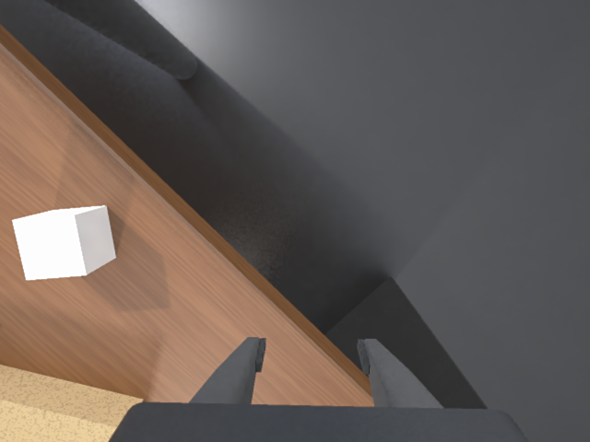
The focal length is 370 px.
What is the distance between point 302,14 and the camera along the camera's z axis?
3.551ft

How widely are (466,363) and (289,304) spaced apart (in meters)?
1.253

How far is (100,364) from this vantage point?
25.4 cm

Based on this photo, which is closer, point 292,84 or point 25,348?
point 25,348

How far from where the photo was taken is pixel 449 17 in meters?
1.079

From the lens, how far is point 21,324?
249 mm

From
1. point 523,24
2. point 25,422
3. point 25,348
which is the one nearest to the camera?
point 25,422

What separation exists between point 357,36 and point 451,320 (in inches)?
37.78

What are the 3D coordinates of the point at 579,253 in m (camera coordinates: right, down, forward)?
(0.922, 0.106, 1.205)

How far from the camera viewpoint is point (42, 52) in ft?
3.647

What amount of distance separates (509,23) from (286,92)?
2.220 feet

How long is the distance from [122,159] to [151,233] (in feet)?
0.160

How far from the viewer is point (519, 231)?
1.194 m

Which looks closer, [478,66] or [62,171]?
[62,171]

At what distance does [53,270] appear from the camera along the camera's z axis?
206 millimetres

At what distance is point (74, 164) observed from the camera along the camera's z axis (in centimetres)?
22.9

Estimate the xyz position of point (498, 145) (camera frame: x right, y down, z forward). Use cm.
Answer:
(62.6, -23.1, 114.5)
